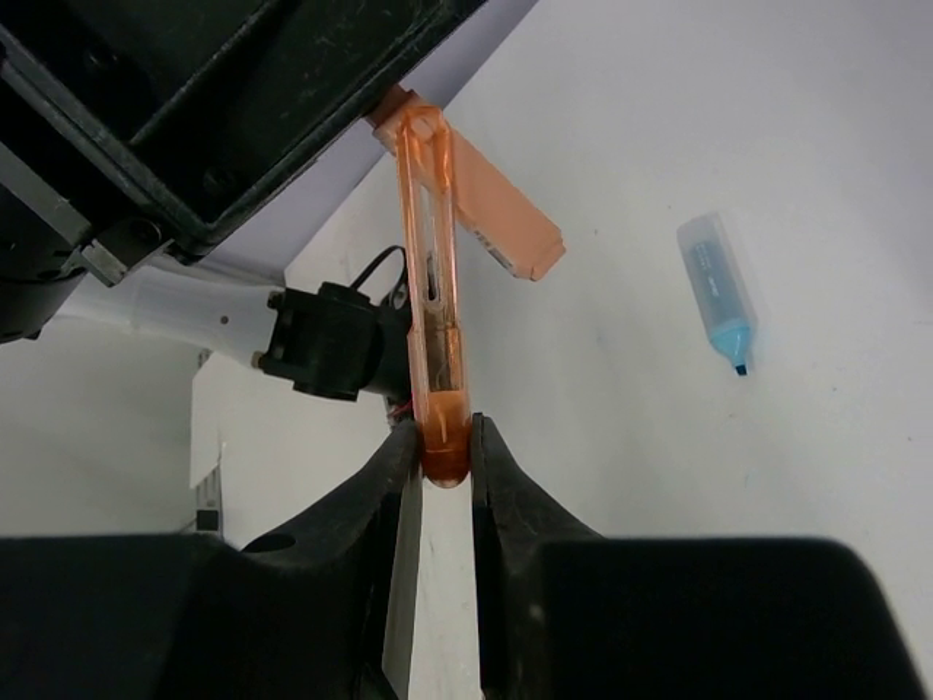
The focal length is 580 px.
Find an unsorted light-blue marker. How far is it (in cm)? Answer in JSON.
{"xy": [726, 320], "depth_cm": 32.4}
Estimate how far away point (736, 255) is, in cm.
33.9
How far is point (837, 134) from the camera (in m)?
0.311
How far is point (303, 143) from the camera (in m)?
0.117
